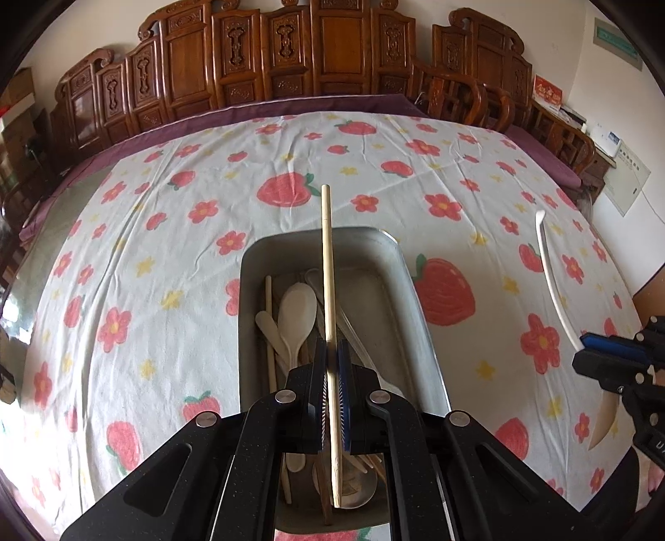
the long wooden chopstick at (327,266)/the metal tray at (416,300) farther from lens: the metal tray
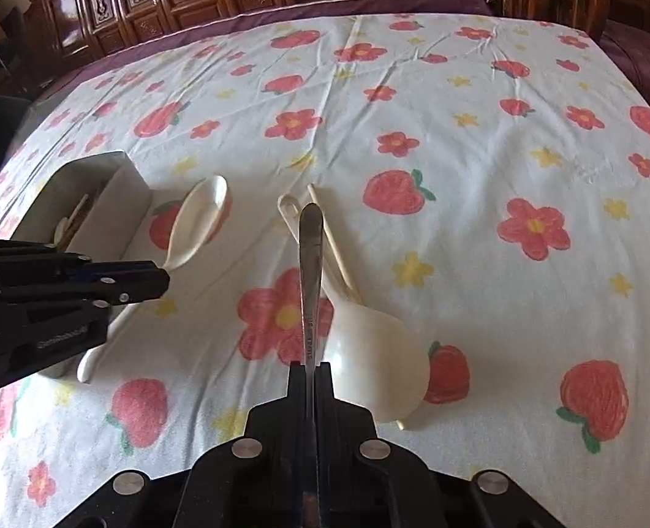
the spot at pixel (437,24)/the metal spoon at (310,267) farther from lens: the spot at pixel (437,24)
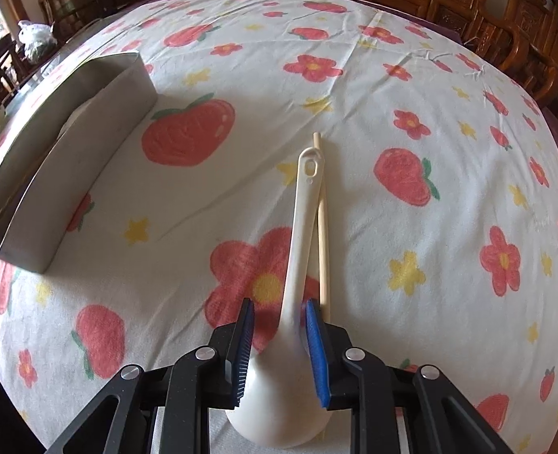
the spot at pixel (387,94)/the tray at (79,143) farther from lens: the spot at pixel (387,94)
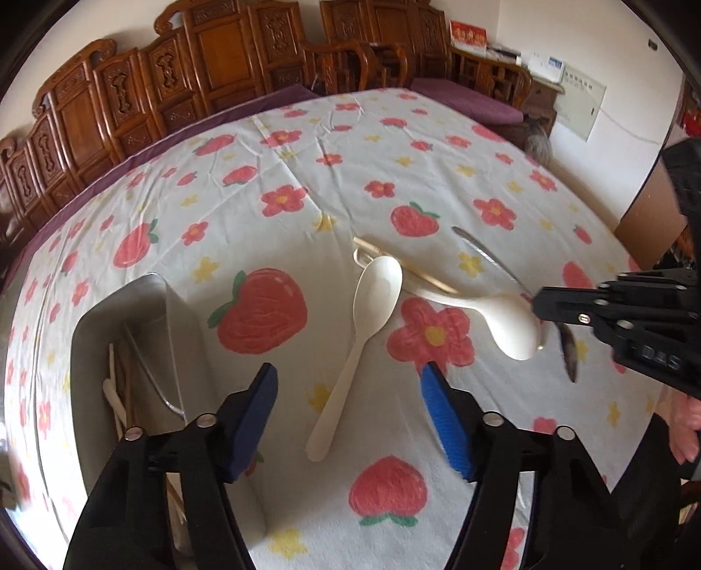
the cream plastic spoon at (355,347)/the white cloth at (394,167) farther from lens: the white cloth
